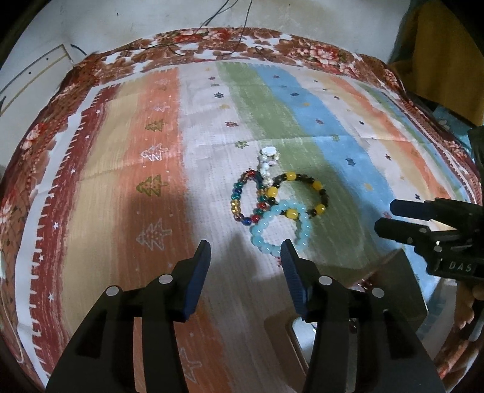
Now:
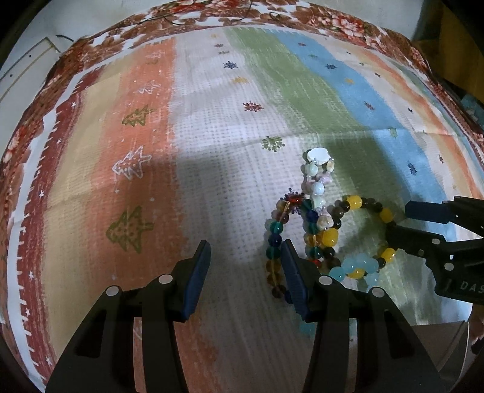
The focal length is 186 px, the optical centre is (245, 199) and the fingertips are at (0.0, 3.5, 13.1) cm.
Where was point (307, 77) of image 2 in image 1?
[272, 103]
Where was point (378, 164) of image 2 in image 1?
[316, 157]
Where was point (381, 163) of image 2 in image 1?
[319, 157]
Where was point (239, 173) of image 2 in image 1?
[219, 159]
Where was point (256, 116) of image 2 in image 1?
[232, 129]
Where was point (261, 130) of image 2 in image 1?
[235, 137]
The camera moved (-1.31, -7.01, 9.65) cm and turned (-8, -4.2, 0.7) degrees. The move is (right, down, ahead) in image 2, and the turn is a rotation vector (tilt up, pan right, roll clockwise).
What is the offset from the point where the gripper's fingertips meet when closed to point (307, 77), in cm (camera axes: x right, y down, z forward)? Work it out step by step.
Same point in image 1: (272, 103)
Lens distortion: too large to triangulate
Depth by eye: about 22.8 cm
Right of the camera: about 9.5 cm
Down from the camera: about -18.7 cm
From the fingertips = (right, down, depth) - fingertips = (9.5, -18.7, 22.8) - (0.0, 3.5, 13.1) = (9.5, -22.2, 9.7) cm
Between the fingers? no
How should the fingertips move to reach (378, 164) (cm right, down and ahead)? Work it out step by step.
Same point in image 1: (316, 157)
Lens distortion: too large to triangulate
Depth by eye: about 16.6 cm
Right of the camera: about 14.8 cm
Down from the camera: about -4.0 cm
From the fingertips = (right, down, depth) - fingertips = (14.8, -4.0, 16.6) - (0.0, 3.5, 13.1) = (14.8, -7.5, 3.5) cm
Between the fingers? no
